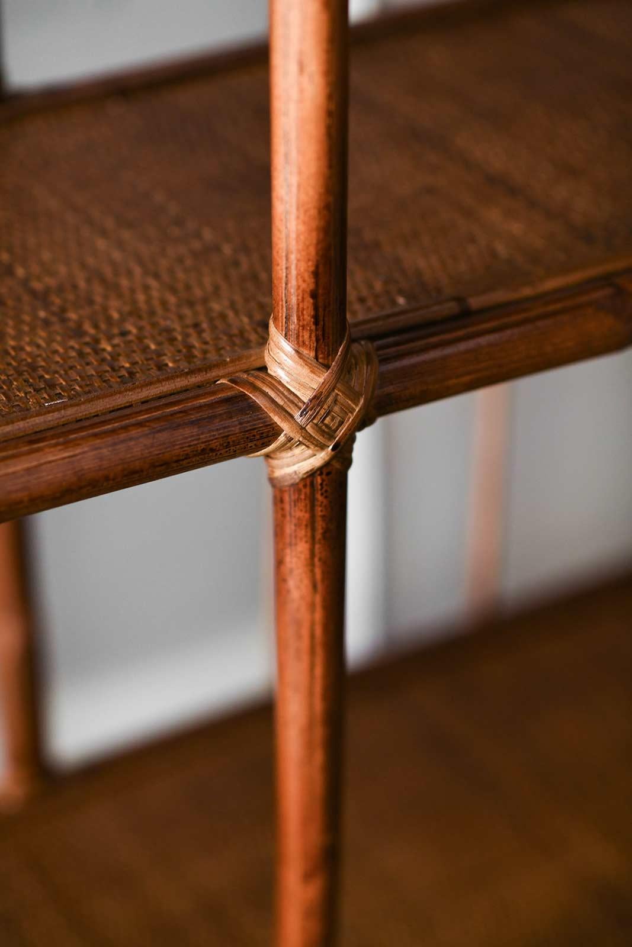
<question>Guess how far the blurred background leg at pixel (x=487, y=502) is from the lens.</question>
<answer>128.3 centimetres, roughly.</answer>
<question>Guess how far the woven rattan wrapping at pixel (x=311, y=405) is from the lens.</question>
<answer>61.4 centimetres, roughly.</answer>
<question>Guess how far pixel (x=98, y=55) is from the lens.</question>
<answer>98.6 centimetres, roughly.</answer>
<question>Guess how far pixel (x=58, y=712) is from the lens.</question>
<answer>119.0 centimetres, roughly.</answer>
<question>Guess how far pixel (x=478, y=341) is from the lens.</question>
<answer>64.9 centimetres, roughly.</answer>
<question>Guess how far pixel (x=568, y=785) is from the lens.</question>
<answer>114.9 centimetres, roughly.</answer>
